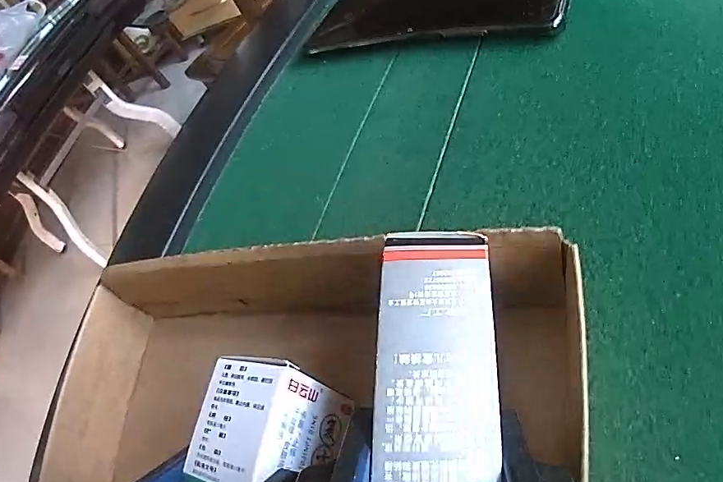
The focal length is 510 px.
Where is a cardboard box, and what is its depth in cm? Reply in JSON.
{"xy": [435, 463], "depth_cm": 9.7}
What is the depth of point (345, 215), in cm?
20.4
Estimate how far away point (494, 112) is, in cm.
20.4
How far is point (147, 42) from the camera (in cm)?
203.0
